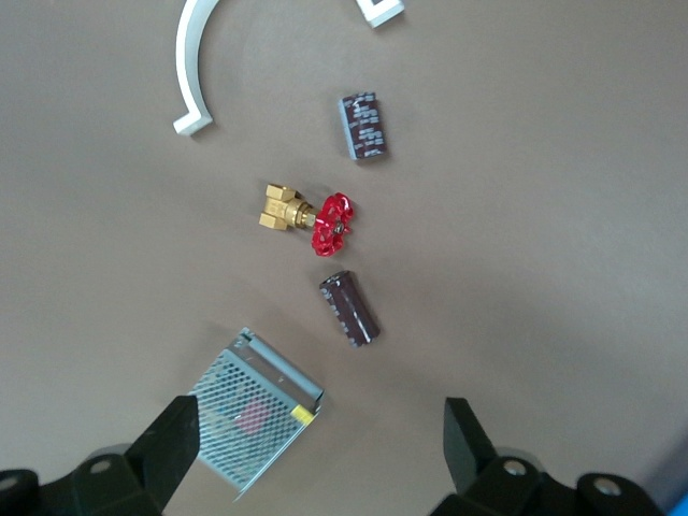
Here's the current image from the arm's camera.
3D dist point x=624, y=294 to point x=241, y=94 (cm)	36
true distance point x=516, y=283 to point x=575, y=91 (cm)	16
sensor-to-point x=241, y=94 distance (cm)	35
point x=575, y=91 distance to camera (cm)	32
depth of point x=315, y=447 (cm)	41
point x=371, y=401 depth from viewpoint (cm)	40
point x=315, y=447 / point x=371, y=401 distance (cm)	8
